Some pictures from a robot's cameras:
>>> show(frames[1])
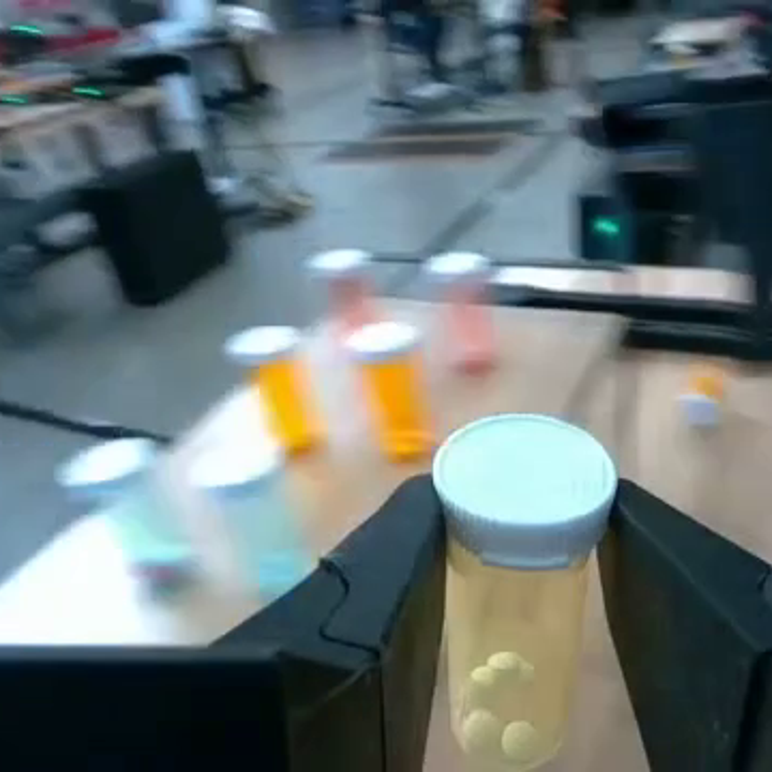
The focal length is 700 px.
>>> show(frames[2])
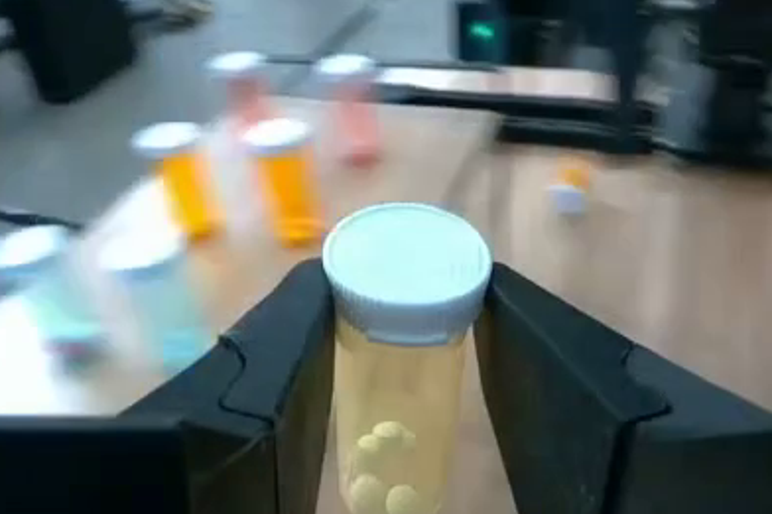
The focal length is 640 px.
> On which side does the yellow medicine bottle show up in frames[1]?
left
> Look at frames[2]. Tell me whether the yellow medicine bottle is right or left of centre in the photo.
left
